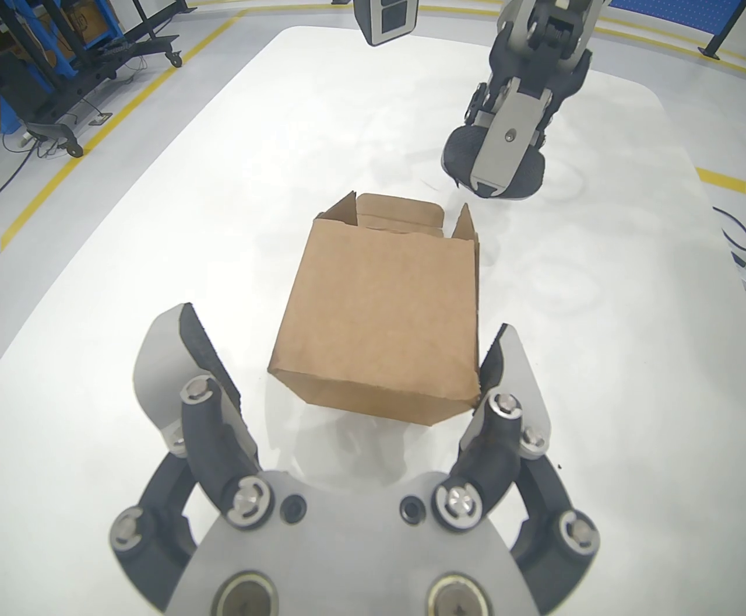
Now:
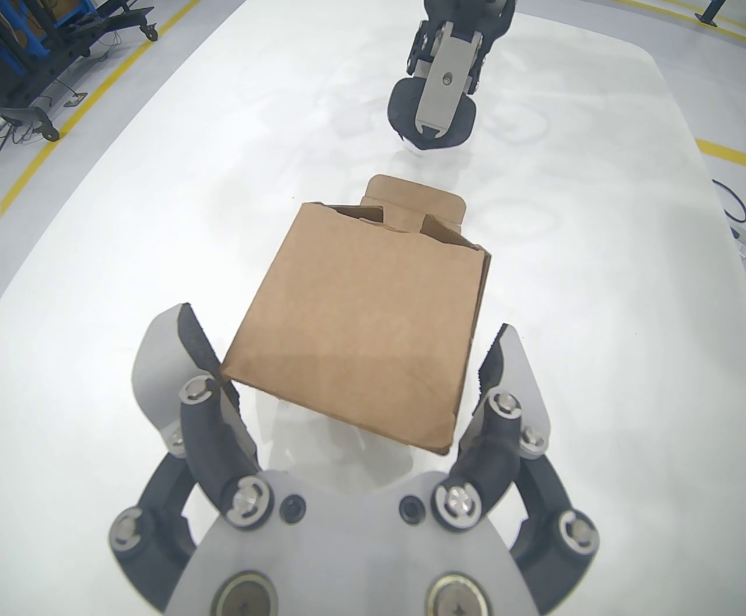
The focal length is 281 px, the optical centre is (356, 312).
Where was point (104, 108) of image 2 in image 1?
[127, 128]
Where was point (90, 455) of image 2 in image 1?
[100, 460]
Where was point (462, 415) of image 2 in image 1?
hidden
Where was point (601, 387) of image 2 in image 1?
[606, 410]
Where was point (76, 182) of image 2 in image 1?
[96, 196]
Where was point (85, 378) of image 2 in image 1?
[102, 384]
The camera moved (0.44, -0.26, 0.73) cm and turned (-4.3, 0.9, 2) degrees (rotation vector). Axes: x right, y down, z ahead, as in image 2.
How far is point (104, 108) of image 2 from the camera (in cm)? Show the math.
In image 1: (127, 128)
Lens distortion: too large to triangulate
Depth by eye ≈ 134.7 cm
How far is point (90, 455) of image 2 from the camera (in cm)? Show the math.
In image 1: (100, 460)
Lens distortion: too large to triangulate
Depth by eye ≈ 15.5 cm
